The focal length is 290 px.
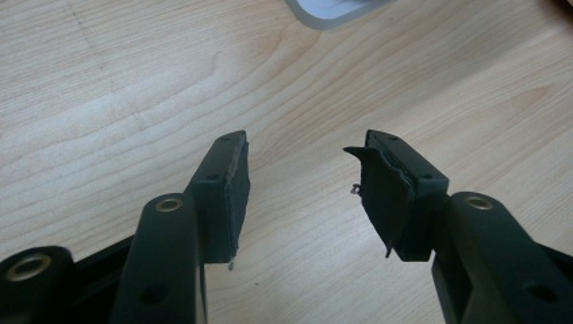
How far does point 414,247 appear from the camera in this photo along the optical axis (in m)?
0.084

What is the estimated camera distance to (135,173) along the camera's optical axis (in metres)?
0.175

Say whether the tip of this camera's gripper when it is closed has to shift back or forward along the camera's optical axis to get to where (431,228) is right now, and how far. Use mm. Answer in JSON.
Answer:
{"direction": "back", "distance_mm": 32}

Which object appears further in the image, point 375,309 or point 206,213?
point 375,309

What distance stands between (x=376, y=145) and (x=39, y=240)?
0.182 m

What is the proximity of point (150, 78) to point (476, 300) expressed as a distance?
0.198 metres

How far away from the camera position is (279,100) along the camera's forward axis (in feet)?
0.661

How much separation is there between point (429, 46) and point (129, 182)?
0.243 m

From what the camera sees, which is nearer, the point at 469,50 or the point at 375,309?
the point at 375,309

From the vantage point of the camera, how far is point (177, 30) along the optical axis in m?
0.198

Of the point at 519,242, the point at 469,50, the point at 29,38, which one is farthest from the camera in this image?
the point at 469,50

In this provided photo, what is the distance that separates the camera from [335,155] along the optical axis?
20.1cm

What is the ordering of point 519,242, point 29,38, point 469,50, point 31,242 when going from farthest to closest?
point 469,50, point 29,38, point 31,242, point 519,242

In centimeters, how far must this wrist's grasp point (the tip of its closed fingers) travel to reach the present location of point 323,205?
8.3

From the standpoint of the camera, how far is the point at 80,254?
0.526 ft

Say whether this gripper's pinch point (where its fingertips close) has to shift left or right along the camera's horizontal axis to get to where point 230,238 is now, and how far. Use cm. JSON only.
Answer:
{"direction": "left", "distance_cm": 2.6}

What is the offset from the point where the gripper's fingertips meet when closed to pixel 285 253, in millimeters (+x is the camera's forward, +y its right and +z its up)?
(68, -10, -49)

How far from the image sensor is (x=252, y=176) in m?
0.188

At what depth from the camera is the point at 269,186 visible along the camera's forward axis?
18.8 cm

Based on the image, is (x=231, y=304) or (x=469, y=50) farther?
(x=469, y=50)

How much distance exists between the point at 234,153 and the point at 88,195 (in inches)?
4.78

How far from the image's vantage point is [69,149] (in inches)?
6.72

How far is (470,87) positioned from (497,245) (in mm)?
219

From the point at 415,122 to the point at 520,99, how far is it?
105 millimetres

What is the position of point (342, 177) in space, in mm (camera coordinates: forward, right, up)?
(199, 38, -10)

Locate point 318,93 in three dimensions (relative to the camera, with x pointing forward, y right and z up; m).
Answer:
(0.208, 0.022, 0.049)

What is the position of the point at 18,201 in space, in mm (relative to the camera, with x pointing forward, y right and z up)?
(160, -148, -22)
